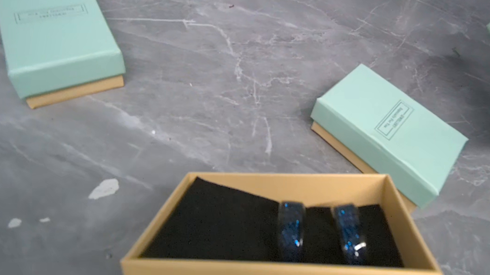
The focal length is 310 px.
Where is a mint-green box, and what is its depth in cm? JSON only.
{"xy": [391, 131], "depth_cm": 17.8}
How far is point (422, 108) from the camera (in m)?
0.195
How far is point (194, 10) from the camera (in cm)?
25.1
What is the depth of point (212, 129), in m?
0.186
